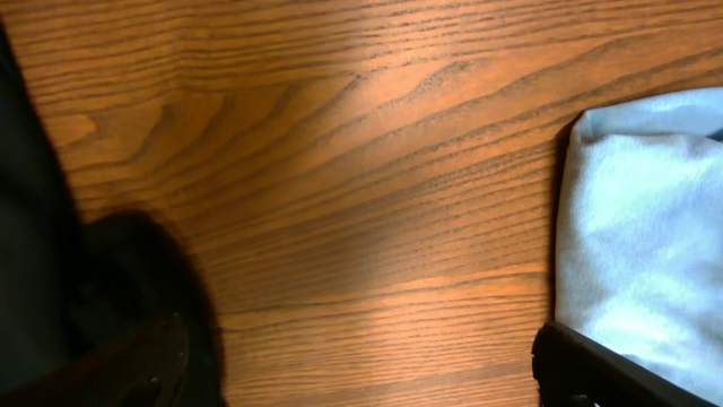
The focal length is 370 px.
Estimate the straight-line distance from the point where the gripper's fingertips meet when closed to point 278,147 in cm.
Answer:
12.0

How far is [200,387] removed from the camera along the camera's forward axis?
0.216 m

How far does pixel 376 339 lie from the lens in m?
0.230

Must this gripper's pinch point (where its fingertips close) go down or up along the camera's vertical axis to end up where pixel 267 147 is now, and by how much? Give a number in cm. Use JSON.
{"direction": "up", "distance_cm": 6.3}

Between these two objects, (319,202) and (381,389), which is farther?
(381,389)

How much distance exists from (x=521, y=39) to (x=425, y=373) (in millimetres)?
205

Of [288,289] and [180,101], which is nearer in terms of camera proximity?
[180,101]

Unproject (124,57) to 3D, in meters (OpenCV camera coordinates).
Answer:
(-0.112, -0.069, 0.171)

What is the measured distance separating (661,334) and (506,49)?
0.557 ft

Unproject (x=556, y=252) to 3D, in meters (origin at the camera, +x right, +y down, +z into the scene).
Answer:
(0.111, 0.028, 0.210)

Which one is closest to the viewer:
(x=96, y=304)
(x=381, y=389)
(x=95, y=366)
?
(x=95, y=366)

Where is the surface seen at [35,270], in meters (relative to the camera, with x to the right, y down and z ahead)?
(-0.153, 0.031, 0.169)

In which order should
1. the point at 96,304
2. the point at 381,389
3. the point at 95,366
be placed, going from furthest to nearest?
the point at 381,389
the point at 96,304
the point at 95,366

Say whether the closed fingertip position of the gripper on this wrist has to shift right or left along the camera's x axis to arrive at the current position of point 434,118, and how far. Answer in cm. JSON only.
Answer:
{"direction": "right", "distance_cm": 3.7}

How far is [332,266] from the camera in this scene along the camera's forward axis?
21.1cm

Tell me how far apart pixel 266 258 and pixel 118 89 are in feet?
0.364

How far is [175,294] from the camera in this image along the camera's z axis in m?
0.191

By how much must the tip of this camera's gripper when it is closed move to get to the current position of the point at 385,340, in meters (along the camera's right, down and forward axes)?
(0.015, 0.052, 0.135)

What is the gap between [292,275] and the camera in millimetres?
212

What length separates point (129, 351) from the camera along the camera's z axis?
2.86 inches

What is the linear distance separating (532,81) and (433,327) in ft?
0.497

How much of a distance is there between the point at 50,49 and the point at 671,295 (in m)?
0.328

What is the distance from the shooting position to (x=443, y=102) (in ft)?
0.609

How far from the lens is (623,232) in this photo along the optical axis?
0.607 ft

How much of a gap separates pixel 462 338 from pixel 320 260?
0.106 meters

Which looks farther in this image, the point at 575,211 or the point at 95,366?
the point at 575,211

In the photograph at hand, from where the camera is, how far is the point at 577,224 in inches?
7.40
